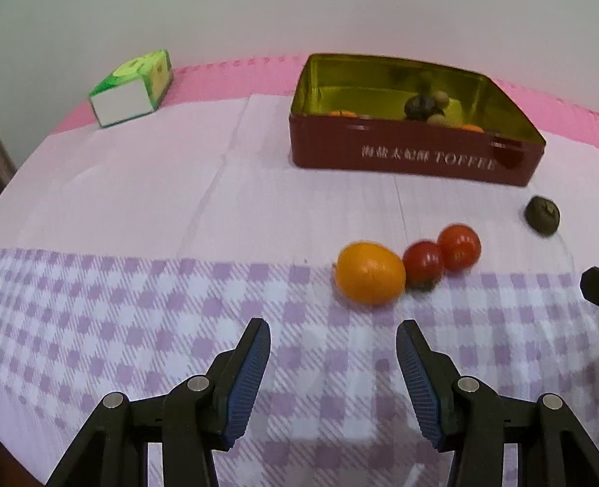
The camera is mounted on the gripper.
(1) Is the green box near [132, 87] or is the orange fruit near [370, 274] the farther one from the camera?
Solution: The farther one is the green box.
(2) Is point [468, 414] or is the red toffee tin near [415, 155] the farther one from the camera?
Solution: The farther one is the red toffee tin near [415, 155].
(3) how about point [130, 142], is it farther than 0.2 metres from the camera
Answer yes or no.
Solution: Yes.
